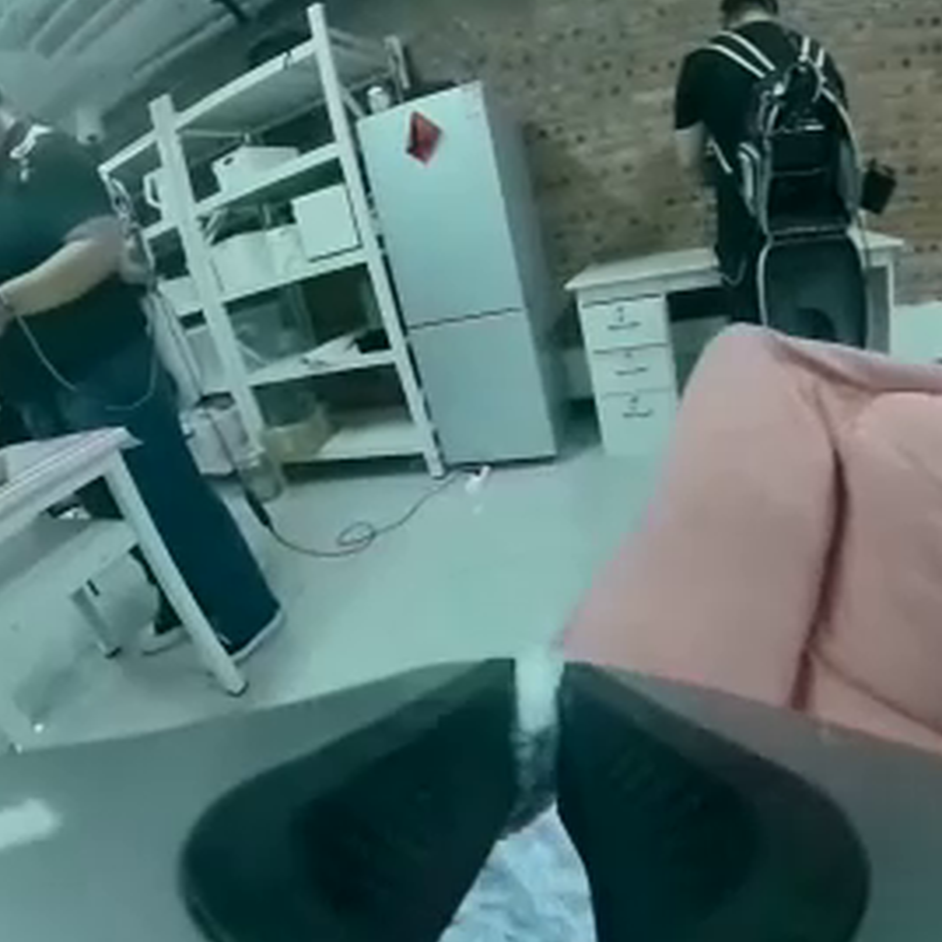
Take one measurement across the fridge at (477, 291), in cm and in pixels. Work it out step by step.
Actual size: about 147.7 cm
Edge pixels: (428, 94), (519, 458)
Size in the image = sqrt((519 - 428)^2 + (458 - 94)^2) = 375 px
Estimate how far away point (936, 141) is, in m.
1.85
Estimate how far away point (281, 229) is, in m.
2.10
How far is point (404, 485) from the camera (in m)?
2.32
